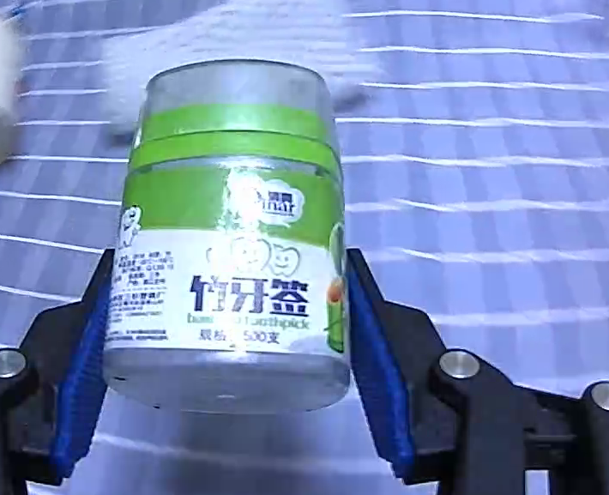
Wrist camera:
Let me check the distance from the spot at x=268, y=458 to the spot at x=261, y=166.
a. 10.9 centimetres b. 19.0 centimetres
a
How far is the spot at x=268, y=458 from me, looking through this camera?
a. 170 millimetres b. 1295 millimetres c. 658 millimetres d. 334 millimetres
a
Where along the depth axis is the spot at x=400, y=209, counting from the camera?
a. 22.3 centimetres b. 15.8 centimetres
a
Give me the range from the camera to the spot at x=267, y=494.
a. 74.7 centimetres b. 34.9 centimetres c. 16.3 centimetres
c
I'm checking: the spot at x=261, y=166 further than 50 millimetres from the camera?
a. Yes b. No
a
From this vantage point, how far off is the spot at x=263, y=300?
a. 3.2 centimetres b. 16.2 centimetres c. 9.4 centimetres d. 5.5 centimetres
c
